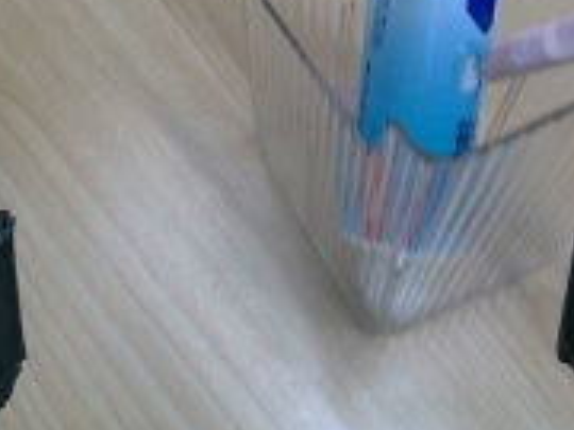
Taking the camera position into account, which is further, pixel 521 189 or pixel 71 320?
pixel 71 320

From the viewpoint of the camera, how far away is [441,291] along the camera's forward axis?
218mm

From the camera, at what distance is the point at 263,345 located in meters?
0.23

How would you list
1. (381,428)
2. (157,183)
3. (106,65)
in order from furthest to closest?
(106,65)
(157,183)
(381,428)

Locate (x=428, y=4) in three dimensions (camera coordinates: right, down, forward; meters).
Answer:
(0.038, -0.057, 0.190)

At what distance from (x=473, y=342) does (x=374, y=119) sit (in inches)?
3.30

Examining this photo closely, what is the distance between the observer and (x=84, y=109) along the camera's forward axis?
28.7 centimetres

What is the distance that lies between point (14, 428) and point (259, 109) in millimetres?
133

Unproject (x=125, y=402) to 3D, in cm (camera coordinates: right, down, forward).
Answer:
(-5.3, 6.1, 22.2)

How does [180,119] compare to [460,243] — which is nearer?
[460,243]

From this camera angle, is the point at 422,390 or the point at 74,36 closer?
the point at 422,390

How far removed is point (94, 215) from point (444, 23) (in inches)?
5.70

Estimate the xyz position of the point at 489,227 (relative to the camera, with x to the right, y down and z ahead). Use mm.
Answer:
(52, 3, 185)

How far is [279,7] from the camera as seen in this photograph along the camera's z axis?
0.24 m

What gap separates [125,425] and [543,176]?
0.14 metres

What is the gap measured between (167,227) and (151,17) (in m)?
0.12

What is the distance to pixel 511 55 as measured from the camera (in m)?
0.20

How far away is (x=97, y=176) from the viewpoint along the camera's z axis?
0.27 meters

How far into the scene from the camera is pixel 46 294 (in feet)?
0.79

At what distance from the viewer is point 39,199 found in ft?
0.86

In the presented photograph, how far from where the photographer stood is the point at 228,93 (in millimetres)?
293

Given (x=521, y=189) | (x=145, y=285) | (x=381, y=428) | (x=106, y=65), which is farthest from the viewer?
(x=106, y=65)

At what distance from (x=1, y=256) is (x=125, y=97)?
0.714ft
